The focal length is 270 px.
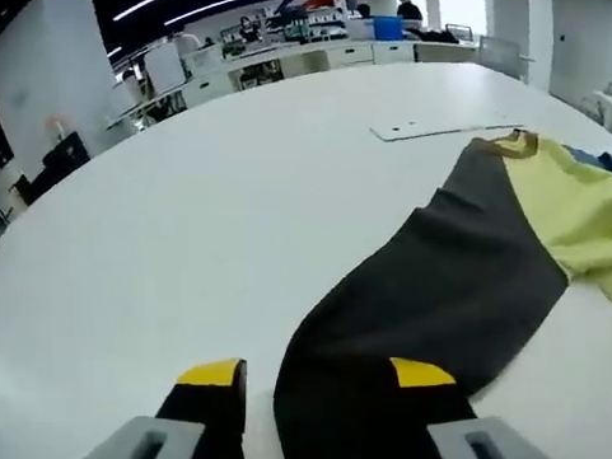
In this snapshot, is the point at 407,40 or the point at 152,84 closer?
the point at 152,84

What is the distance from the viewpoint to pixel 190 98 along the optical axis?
5.499 feet

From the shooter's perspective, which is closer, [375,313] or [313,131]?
[375,313]

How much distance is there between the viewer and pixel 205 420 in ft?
0.196

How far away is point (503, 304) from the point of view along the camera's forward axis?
13.0 cm

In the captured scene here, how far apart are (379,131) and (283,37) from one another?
5.477 metres

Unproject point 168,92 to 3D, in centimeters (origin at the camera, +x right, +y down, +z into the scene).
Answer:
(-101.7, -103.9, 162.3)

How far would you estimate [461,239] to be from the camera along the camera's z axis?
0.580ft

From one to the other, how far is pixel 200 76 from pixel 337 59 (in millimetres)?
1045

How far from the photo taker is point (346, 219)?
225 millimetres

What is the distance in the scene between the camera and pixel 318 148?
336 millimetres

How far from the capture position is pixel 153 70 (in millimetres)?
1486

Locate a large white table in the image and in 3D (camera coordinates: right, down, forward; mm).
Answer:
(148, 243), at (-174, 12, 260)

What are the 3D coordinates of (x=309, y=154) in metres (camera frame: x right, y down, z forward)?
(0.004, -0.093, 0.325)

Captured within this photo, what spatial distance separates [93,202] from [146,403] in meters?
0.458

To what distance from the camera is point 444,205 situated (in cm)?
20.8

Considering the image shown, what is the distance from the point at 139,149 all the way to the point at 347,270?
645 mm

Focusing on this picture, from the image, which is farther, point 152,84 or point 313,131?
point 152,84
